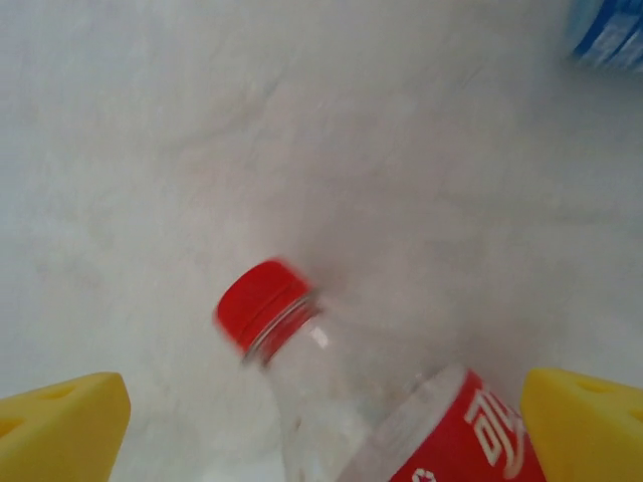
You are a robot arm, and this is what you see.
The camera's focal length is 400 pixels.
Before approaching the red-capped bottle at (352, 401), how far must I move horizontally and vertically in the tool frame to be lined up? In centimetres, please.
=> You'd move 1.1 cm right and 4.5 cm down.
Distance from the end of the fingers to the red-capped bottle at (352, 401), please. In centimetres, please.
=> I estimate 5.9 cm.
